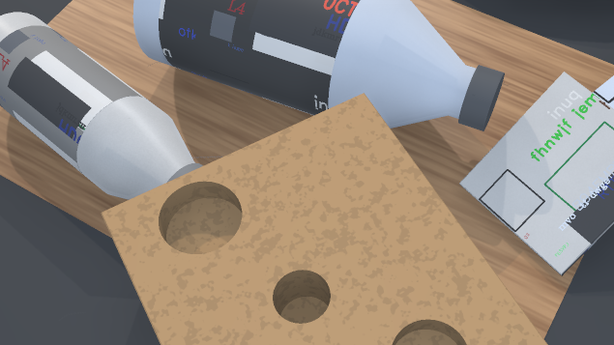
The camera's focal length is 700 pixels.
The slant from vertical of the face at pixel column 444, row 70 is 57 deg.
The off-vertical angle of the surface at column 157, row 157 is 68 deg.
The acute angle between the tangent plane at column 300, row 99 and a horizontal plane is 87 deg.
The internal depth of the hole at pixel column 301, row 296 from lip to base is 26 mm.
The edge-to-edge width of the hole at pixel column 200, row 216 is 33 mm.
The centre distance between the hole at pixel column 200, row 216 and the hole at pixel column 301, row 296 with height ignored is 54 mm.
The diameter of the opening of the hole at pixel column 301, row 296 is 22 mm.
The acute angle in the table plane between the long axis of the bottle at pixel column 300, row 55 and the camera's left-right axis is 25 deg.
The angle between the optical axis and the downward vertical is 33 deg.
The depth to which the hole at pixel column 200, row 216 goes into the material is 13 mm.
